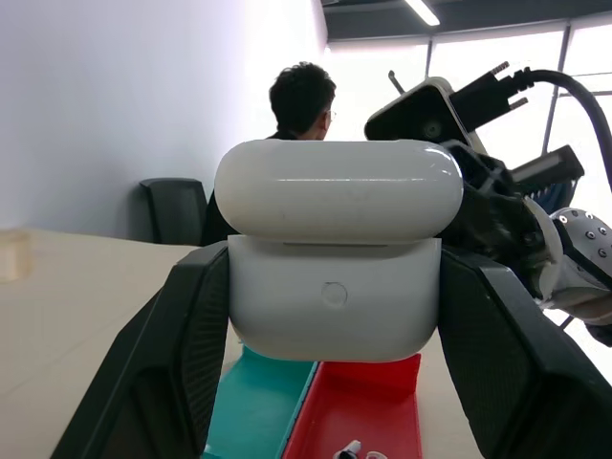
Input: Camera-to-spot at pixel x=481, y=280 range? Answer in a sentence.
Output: From the lens, the spot at pixel x=481, y=280 is about 7.3 cm away.
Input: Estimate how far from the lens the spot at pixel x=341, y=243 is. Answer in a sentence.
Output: The distance between the lens and the spot at pixel x=341, y=243 is 8.4 cm.
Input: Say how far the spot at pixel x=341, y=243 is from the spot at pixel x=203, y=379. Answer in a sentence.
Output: The direct distance between the spot at pixel x=341, y=243 and the spot at pixel x=203, y=379 works out to 3.9 cm.
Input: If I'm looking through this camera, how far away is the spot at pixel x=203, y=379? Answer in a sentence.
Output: The camera sees the spot at pixel x=203, y=379 at a depth of 7.1 cm.
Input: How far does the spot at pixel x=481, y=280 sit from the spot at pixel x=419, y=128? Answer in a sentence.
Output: The spot at pixel x=481, y=280 lies at a distance from the spot at pixel x=419, y=128 of about 13.1 cm.
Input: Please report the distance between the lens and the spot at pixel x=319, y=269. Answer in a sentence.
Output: The camera is separated from the spot at pixel x=319, y=269 by 8.6 cm.
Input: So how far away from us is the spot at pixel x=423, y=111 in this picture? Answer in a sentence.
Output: The camera sees the spot at pixel x=423, y=111 at a depth of 18.4 cm.
